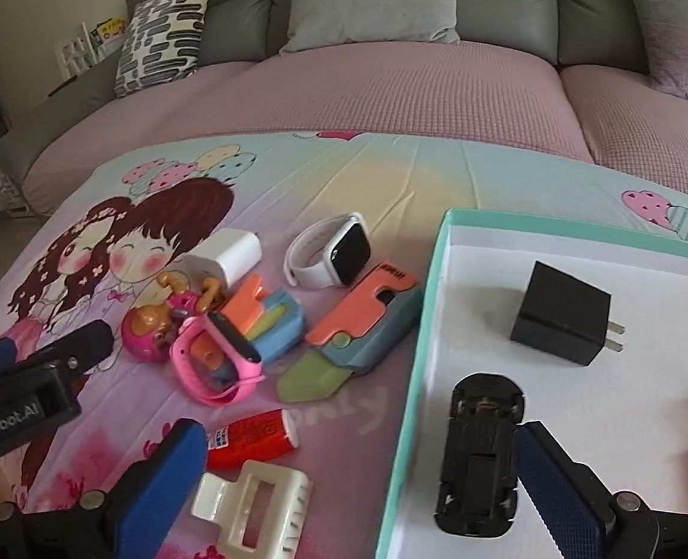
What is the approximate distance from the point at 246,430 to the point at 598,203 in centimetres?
31.6

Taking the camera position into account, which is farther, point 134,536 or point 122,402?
point 122,402

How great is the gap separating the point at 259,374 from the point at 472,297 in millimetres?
135

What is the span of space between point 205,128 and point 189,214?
0.275 metres

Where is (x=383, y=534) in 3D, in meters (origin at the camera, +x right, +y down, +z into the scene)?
(0.015, 0.100, 0.119)

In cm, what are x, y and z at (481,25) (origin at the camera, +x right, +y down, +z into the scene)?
(30.7, -60.3, 66.4)

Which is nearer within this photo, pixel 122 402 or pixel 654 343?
pixel 654 343

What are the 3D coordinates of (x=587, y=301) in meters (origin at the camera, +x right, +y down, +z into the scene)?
(0.132, 0.009, 0.167)

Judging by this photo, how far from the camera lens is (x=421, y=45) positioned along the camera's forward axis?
2.075 ft

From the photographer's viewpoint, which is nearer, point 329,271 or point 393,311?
point 393,311

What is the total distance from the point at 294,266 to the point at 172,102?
76.8cm

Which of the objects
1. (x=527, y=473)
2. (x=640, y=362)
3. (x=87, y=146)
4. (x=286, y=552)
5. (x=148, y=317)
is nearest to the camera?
(x=527, y=473)

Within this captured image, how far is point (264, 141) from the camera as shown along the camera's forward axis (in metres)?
0.422

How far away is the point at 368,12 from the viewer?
648 millimetres

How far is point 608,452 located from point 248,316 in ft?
0.731

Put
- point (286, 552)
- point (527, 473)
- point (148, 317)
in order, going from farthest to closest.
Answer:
point (148, 317), point (286, 552), point (527, 473)

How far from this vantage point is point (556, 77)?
0.594 metres

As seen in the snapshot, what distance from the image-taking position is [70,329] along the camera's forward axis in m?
0.277

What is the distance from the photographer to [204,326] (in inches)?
7.93

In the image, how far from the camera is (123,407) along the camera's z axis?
21.3 centimetres

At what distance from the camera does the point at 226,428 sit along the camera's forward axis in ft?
0.580

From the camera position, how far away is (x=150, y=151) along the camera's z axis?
0.504 meters

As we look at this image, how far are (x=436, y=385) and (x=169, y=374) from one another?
17.3 centimetres
